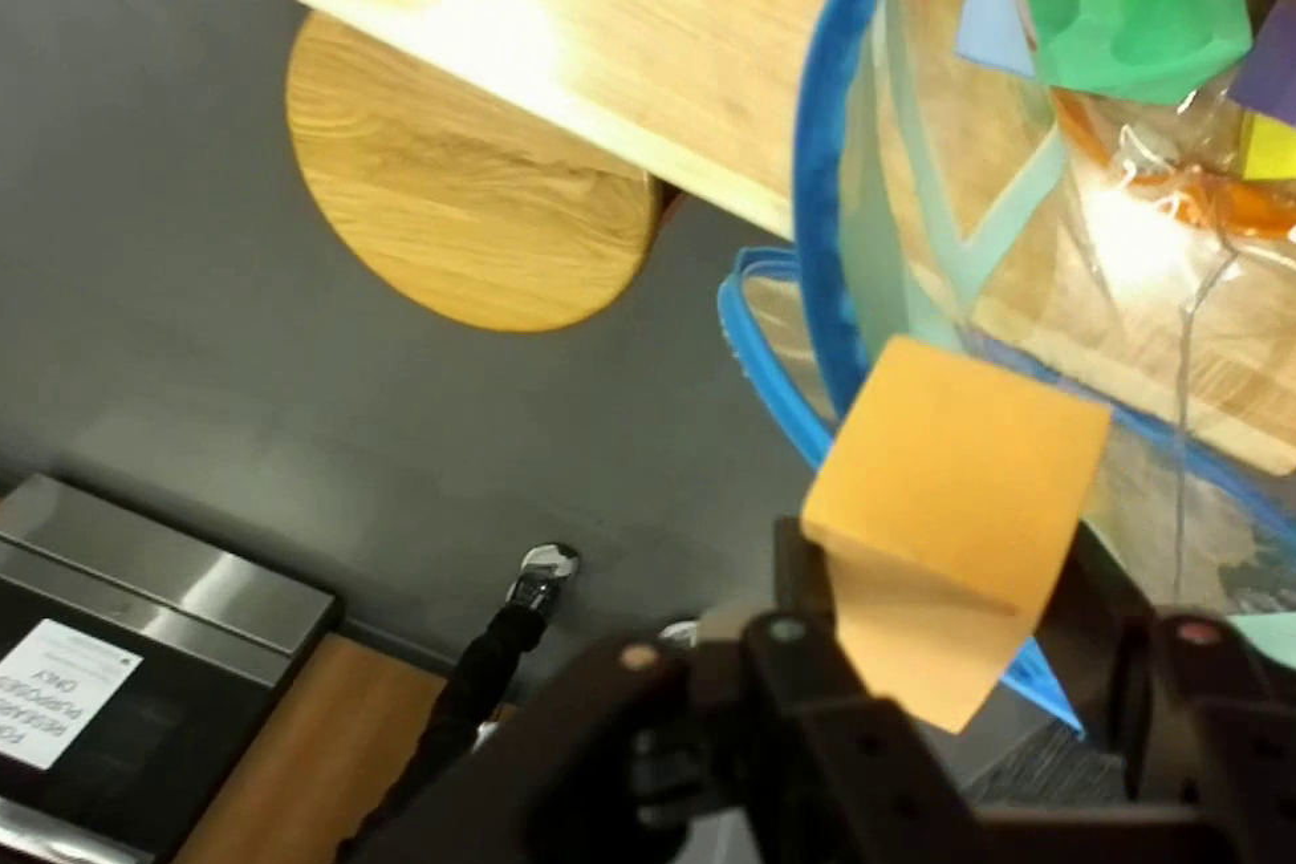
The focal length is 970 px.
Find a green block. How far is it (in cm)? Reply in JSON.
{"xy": [1122, 48], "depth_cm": 34.6}
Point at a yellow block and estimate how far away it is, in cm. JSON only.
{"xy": [1287, 154], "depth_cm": 37.7}
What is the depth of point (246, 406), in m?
2.100
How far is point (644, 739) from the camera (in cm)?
10.9
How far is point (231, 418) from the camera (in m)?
2.134
